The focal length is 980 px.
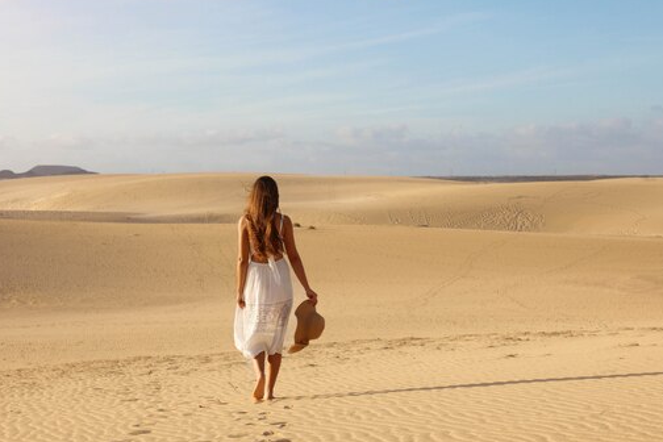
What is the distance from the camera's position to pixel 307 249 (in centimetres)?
2877

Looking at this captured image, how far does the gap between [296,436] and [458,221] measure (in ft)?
144

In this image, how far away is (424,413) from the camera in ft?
26.7

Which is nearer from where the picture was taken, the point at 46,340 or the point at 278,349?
the point at 278,349

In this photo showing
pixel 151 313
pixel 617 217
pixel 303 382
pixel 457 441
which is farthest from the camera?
pixel 617 217

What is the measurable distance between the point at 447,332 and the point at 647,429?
1055cm

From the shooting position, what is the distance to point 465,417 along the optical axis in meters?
7.80

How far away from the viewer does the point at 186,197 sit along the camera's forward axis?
6812cm

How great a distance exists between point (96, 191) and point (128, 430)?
68.5 m

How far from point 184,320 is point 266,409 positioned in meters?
10.8

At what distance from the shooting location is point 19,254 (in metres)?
26.4

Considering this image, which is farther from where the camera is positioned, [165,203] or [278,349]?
[165,203]

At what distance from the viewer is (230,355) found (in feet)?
47.9

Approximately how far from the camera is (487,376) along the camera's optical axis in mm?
10446

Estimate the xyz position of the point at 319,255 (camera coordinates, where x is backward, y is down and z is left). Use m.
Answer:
(-27.98, 1.00, 0.36)

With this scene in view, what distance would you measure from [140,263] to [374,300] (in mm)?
7664

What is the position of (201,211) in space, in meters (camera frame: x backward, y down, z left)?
(-57.29, -0.58, 7.61)

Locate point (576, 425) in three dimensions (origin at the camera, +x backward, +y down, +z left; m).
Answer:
(-7.11, 1.49, -1.79)

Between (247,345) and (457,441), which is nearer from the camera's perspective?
(457,441)

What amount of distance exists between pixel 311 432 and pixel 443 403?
1.60m

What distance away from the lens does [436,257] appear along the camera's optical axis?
92.5 feet

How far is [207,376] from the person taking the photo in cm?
1207

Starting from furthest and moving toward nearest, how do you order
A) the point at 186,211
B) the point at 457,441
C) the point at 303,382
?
the point at 186,211, the point at 303,382, the point at 457,441
